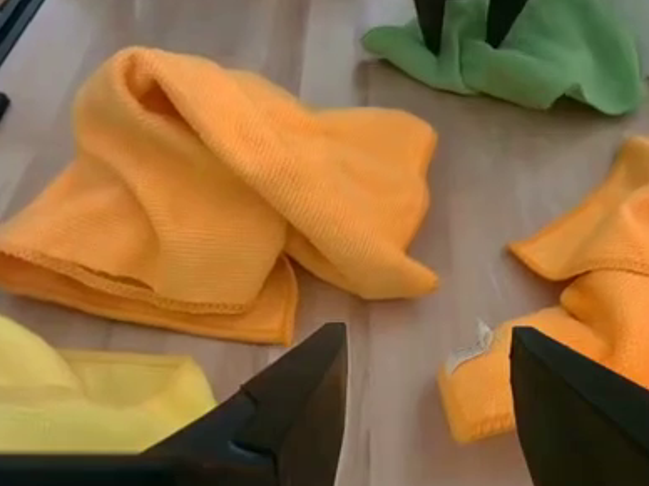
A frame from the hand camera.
depth of pixel (424, 239): 29.5 centimeters
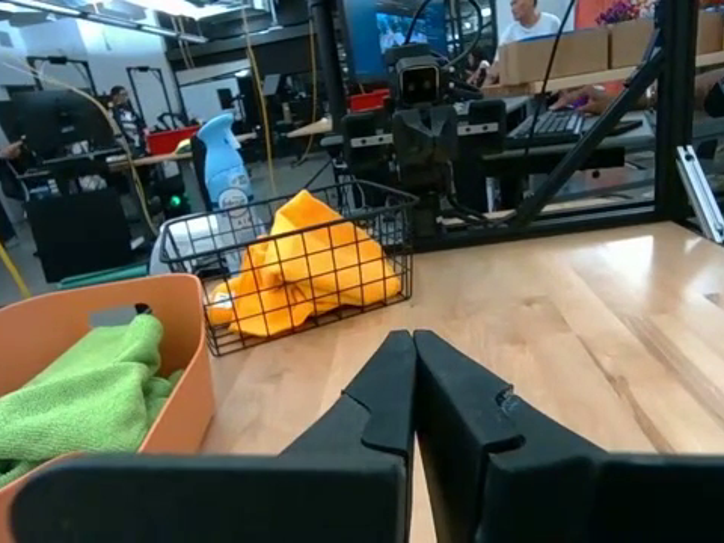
depth of pixel (236, 404): 45.4 centimeters
